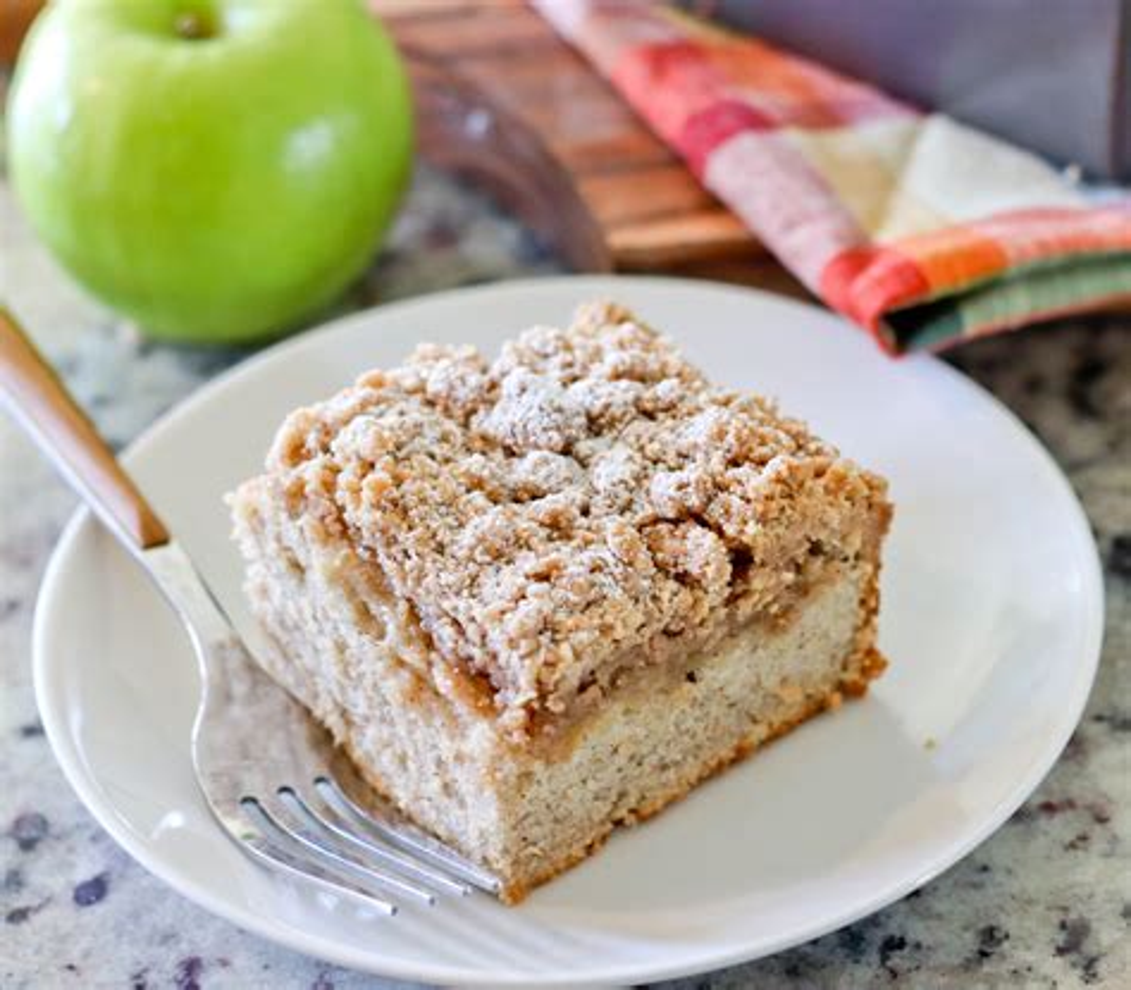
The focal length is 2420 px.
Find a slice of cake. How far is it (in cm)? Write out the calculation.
Pixel: (557, 583)
Edges: (246, 588), (876, 578)
Span in pixels = sqrt((876 - 246)^2 + (588 - 578)^2) = 630 px
Physical span: about 10.2 cm
Distance = focal length * physical span / span in pixels = 2420 * 10.2 / 630 = 39.2 cm
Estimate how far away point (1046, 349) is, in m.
0.517
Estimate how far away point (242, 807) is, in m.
0.393
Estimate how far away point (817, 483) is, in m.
0.392
